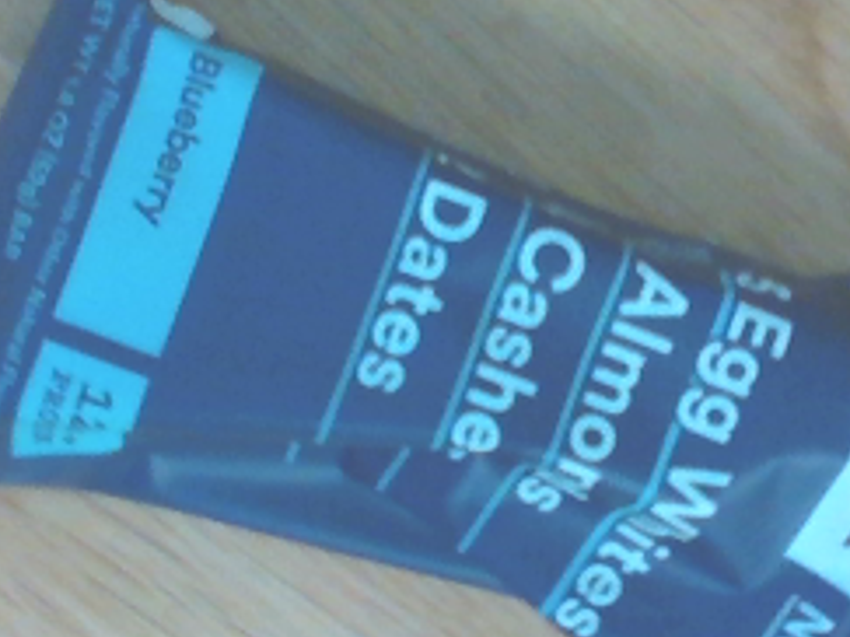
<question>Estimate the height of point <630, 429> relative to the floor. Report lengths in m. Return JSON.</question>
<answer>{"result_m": 0.024}</answer>
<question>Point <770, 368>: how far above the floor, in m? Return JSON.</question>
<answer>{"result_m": 0.025}</answer>
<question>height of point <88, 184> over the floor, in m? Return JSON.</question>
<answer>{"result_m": 0.020}</answer>
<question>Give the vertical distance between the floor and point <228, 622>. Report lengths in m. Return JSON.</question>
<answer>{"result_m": 0.000}</answer>
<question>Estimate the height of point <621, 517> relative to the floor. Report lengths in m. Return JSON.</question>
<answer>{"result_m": 0.019}</answer>
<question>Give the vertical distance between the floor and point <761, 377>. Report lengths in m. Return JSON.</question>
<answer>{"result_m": 0.025}</answer>
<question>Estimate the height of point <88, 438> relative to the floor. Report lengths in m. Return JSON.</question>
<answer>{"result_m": 0.019}</answer>
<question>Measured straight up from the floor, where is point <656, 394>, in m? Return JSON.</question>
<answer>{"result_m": 0.025}</answer>
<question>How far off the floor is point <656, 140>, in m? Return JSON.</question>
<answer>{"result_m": 0.000}</answer>
